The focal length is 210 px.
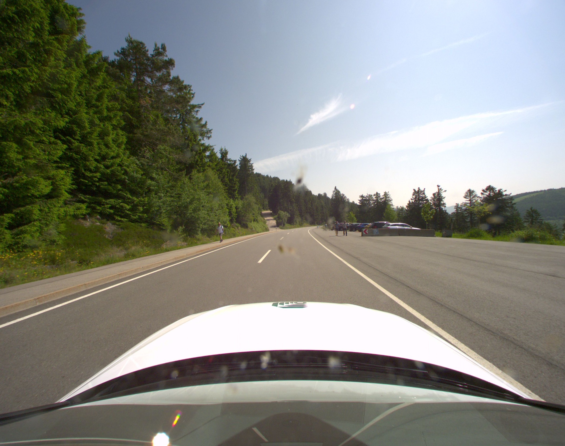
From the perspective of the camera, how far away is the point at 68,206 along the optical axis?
37.5 feet

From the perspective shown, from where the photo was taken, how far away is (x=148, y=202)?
52.1 ft

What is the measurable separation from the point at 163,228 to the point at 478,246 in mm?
20485

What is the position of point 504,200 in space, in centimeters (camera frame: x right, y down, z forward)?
(7028, -693, 6805)

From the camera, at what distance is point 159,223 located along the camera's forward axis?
51.4ft

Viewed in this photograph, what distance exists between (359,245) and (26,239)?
51.7 feet

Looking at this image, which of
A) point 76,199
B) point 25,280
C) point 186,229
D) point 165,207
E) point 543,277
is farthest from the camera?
point 186,229

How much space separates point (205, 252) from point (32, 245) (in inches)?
256

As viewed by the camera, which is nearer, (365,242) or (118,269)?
(118,269)

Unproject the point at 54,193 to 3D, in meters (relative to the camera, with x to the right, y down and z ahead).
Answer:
(-11.23, -1.35, 10.23)

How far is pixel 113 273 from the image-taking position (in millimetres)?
6442

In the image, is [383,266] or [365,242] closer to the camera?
[383,266]

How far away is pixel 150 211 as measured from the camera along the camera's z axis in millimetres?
16087

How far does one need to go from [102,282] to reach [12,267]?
433cm

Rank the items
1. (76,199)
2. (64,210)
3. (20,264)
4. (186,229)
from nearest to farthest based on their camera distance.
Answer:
(20,264), (64,210), (76,199), (186,229)

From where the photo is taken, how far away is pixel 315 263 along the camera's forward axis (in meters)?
8.05

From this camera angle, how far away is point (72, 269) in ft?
27.7

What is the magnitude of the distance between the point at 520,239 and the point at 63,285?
25.2m

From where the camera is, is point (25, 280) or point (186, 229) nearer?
point (25, 280)

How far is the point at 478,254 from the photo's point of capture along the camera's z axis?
366 inches

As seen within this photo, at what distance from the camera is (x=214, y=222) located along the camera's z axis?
2159 centimetres

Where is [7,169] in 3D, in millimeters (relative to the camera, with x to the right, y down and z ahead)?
(-9994, -1831, 7582)

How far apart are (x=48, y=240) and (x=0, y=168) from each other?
9.94ft
